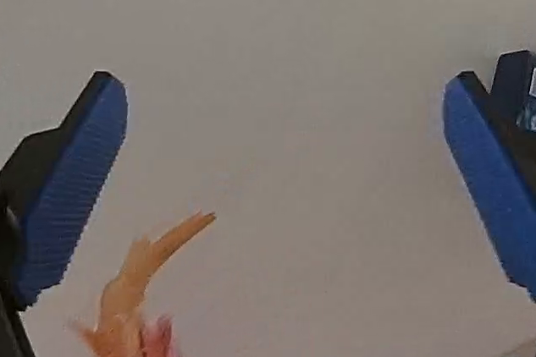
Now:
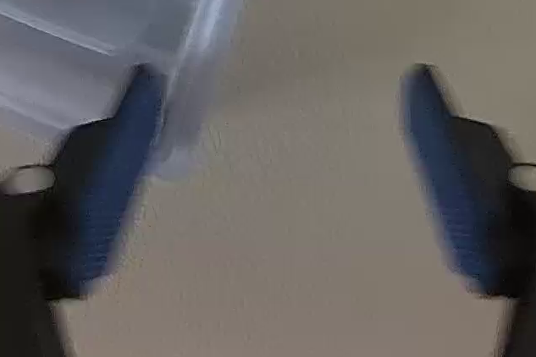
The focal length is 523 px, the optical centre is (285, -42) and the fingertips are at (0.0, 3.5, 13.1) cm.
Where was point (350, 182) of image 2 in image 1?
[246, 42]
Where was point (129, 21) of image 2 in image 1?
out of view
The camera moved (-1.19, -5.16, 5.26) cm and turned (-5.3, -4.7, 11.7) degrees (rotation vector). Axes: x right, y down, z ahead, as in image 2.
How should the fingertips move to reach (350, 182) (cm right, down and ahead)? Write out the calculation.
Match in image 1: (246, 42)
Lens distortion: too large to triangulate
Depth ~ 14.0 cm
Right of the camera ~ 1.9 cm
Down from the camera ~ 6.5 cm
Offset = (right, down, depth) - fingertips = (1.9, 6.5, 14.0) - (0.0, 3.5, 13.1) = (1.9, 3.0, 0.9) cm
Would the fingertips close on that exact spot? no
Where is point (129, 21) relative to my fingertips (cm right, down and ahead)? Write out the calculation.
Match in image 1: out of view, so can't triangulate
Depth ~ 14.0 cm
Right of the camera ~ -4.3 cm
Down from the camera ~ 1.8 cm
Offset = (right, down, depth) - fingertips = (-4.3, 1.8, 14.0) - (0.0, 3.5, 13.1) = (-4.3, -1.7, 0.9) cm
Would the fingertips close on that exact spot? maybe
